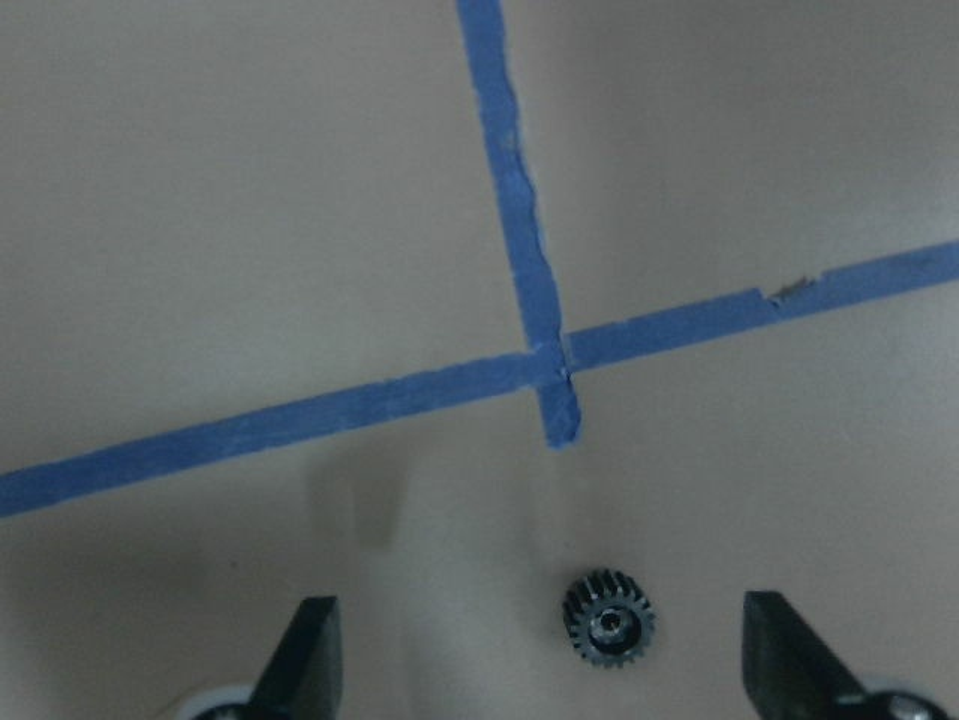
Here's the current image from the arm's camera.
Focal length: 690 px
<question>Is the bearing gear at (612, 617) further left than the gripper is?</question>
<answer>no</answer>
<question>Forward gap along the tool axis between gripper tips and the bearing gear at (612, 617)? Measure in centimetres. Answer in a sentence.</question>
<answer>The axial distance from the jaws to the bearing gear at (612, 617) is 1.5 centimetres.</answer>
